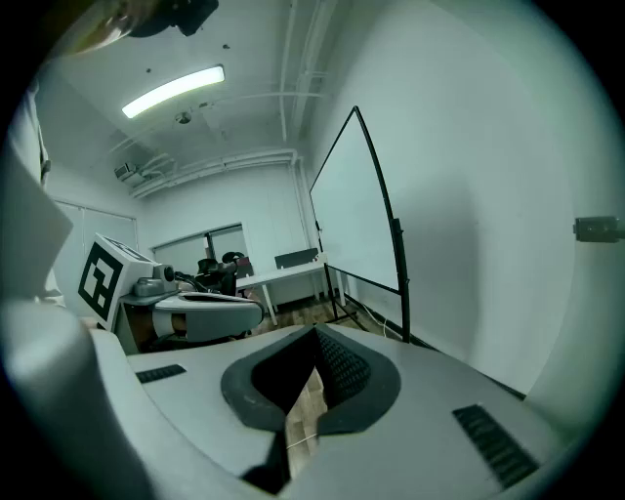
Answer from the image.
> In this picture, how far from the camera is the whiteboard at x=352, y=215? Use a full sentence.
Along the camera's viewing axis, the whiteboard at x=352, y=215 is 0.9 meters out.
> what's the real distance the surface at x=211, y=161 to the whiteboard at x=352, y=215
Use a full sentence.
Taking depth into account, the surface at x=211, y=161 and the whiteboard at x=352, y=215 are 2.8 meters apart.
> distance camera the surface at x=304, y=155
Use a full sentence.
The camera is separated from the surface at x=304, y=155 by 2.8 meters.
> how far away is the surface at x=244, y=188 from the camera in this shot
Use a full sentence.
Measured from the camera, the surface at x=244, y=188 is 2.6 meters away.
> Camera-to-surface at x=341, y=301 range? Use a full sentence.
From where the picture was taken, the surface at x=341, y=301 is about 2.4 meters away.
